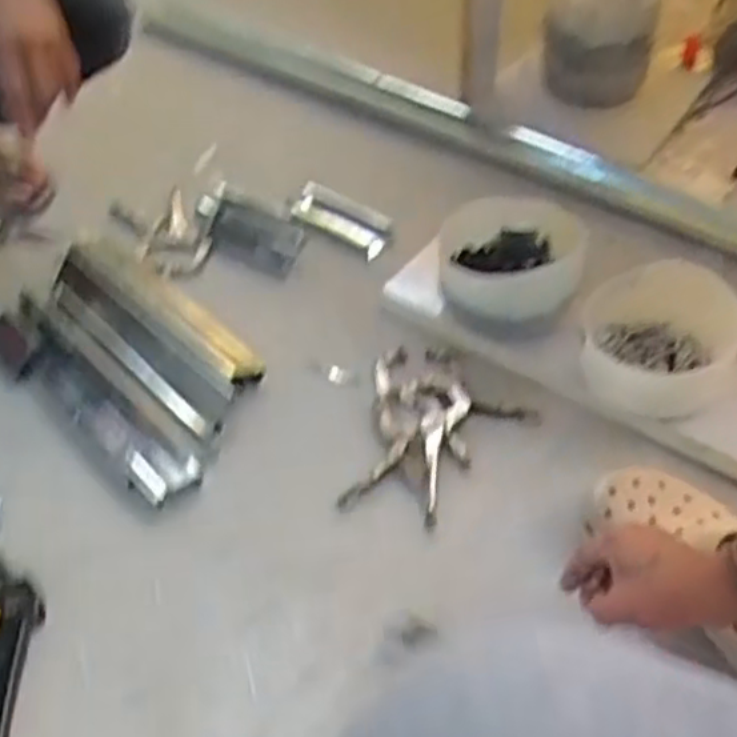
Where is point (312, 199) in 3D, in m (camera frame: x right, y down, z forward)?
(-0.070, -0.212, 1.153)

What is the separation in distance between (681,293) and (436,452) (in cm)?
30.0

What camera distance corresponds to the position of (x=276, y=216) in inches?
46.40

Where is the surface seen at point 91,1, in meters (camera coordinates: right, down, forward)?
(-0.266, -0.352, 0.884)

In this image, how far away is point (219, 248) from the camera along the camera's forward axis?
42.73 inches

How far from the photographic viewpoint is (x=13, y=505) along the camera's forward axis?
2.889 feet

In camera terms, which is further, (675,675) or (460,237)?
(460,237)

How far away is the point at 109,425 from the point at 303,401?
0.630 ft

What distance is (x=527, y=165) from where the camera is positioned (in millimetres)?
1165

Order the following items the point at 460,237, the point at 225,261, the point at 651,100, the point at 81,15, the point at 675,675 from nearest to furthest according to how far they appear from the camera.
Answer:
the point at 675,675 < the point at 81,15 < the point at 460,237 < the point at 225,261 < the point at 651,100

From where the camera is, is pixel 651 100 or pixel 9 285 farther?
pixel 651 100

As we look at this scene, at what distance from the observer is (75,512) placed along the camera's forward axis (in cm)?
86.8

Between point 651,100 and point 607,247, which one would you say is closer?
point 607,247

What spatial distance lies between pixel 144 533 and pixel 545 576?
14.19 inches

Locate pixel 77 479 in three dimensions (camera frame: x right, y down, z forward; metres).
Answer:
(-0.280, 0.107, 0.892)

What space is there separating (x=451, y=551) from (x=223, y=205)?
1.852ft

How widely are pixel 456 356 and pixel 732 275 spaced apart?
31.1 cm

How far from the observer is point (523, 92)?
135.8 cm

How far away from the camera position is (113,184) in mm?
1106

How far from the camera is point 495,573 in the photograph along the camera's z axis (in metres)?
0.792

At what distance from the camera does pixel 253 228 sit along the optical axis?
44.41 inches

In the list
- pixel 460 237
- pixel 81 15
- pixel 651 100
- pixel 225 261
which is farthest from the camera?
pixel 651 100

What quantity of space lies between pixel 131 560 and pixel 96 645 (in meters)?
0.084
